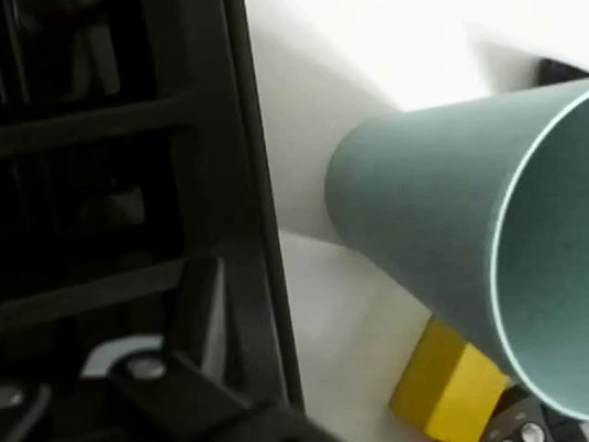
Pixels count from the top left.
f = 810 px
Input: In this image, which is closer: pixel x=467, y=189 or pixel x=181, y=319?
a. pixel x=181, y=319
b. pixel x=467, y=189
Output: a
Input: What's the depth to pixel x=173, y=109?
a. 24.7 cm
b. 38.8 cm
c. 15.7 cm
Output: a
Input: If you stretched a string from pixel x=181, y=319 straight to pixel x=255, y=33, how long would it be?
a. 102.1 cm
b. 17.8 cm
c. 57.0 cm
d. 31.8 cm
Output: b
Input: Pixel x=255, y=33 is it farther from camera than pixel x=581, y=236?
a. Yes
b. No
Output: a
Input: Assess if pixel x=332, y=65 is at a larger distance from the camera than pixel x=582, y=286.
a. No
b. Yes
Output: b
Input: Now find how far pixel x=173, y=109 is from pixel x=581, y=236.
a. 27.6 cm
b. 6.3 cm
c. 13.2 cm
Output: c
Input: Distance, pixel x=467, y=189 to pixel x=332, y=65?
a. 11.8 cm
b. 23.7 cm
c. 94.9 cm
d. 47.4 cm
Output: a
